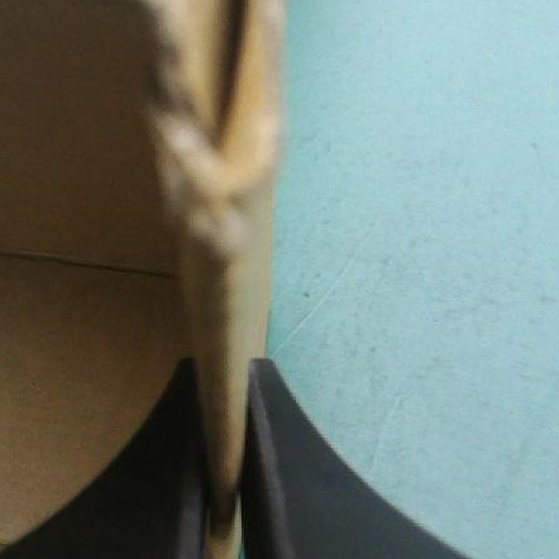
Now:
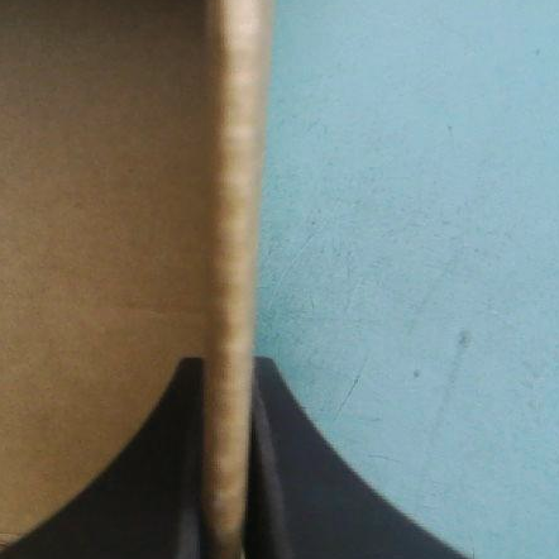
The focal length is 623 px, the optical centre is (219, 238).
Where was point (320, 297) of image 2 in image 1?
hidden
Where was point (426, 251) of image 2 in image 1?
[518, 349]
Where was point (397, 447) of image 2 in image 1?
out of view
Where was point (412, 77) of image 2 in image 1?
[465, 74]
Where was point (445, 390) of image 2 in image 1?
out of view
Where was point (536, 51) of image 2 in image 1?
out of view
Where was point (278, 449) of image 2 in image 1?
on the gripper
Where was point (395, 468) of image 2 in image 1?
out of view
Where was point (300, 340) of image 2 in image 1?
hidden
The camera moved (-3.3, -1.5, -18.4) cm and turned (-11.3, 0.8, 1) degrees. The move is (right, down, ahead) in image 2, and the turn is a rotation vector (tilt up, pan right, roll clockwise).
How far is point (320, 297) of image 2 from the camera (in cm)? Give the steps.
In image 1: hidden, so can't triangulate
Depth ≈ 40.9 cm
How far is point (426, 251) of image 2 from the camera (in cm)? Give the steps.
In image 1: (518, 349)
Lens distortion: small
Without the rotation = (518, 349) rotated by (11.3, -0.8, -1) degrees = (504, 220)
Disparity in x = 504 - 426 = 78 px
Pixels from centre = 504 - 219 = 285 px
Depth = (focal length * move right - pixels from centre * move ahead) / disparity = (623 * (-3.3) - 285 * (-18.4)) / 78 = (-2055.9 - (-5244)) / 78 = 3188.1 / 78 = 40.9 cm
